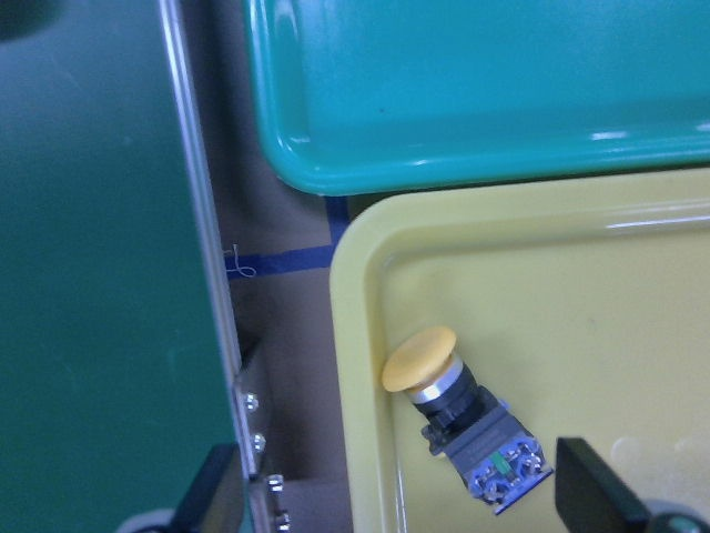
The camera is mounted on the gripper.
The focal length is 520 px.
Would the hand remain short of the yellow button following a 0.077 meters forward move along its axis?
No.
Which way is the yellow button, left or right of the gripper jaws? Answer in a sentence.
With respect to the fingers, the yellow button is located on the right.
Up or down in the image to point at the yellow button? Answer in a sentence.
Seen from the hand camera, aiming at the yellow button calls for a shift up.
